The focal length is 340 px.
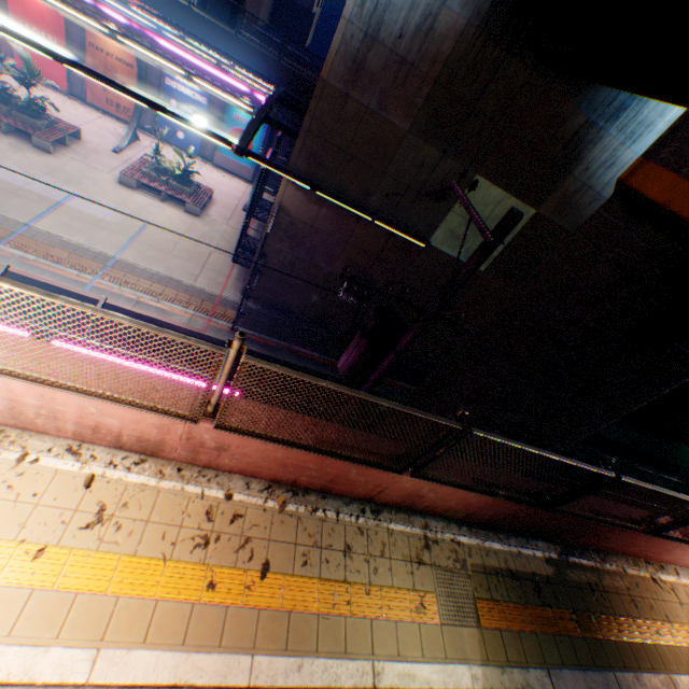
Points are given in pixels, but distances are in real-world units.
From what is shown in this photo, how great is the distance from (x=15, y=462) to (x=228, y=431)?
2.21m

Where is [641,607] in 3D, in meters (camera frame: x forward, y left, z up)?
(6.28, -5.41, -4.80)

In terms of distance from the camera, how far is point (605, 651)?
533 cm

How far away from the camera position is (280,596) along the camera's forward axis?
3.87 meters

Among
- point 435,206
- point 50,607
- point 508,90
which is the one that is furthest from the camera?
point 435,206

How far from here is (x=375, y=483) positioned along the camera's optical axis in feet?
15.5

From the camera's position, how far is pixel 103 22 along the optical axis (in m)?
18.4

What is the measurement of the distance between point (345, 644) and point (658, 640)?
6078 mm

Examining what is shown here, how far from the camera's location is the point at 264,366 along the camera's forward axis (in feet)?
9.80

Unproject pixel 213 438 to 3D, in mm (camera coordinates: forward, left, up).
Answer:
(3912, 1485, -1070)

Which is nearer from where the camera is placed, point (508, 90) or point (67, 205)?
point (508, 90)

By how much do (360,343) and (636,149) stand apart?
1296 cm

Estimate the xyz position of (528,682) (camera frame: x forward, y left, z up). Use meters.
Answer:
(4.50, -2.40, -4.40)

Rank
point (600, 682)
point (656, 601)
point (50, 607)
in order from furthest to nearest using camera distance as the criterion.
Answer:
point (656, 601), point (600, 682), point (50, 607)

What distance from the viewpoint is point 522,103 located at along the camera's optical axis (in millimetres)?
11031

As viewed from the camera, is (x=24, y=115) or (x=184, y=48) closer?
(x=184, y=48)

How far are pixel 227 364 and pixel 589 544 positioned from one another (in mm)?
7515

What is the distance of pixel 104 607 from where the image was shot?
3193 millimetres

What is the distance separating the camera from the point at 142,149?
20.6m

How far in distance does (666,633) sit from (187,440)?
348 inches

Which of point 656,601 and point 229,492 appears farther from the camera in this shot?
point 656,601

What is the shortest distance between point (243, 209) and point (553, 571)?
2183 cm

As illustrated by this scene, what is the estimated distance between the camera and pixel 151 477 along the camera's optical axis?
4.06 m
